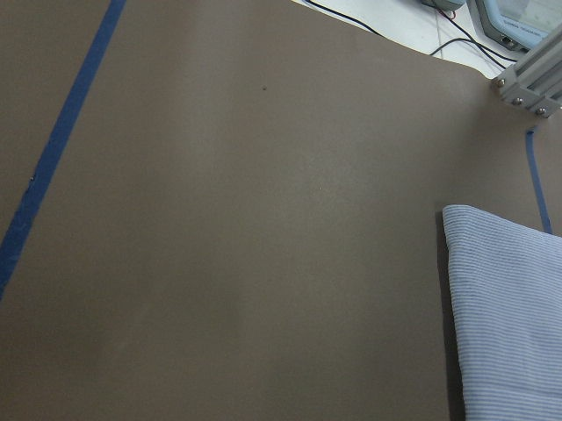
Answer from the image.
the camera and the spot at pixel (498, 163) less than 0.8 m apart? Yes
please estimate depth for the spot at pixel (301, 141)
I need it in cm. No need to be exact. About 31 cm.
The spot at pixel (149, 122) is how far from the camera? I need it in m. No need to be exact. It's 0.27 m away.
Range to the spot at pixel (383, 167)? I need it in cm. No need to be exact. The spot at pixel (383, 167) sits about 33 cm away.
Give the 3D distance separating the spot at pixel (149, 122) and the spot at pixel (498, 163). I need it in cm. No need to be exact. About 31 cm apart.
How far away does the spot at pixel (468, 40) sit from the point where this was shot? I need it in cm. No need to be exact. The camera is 66 cm from the spot at pixel (468, 40).
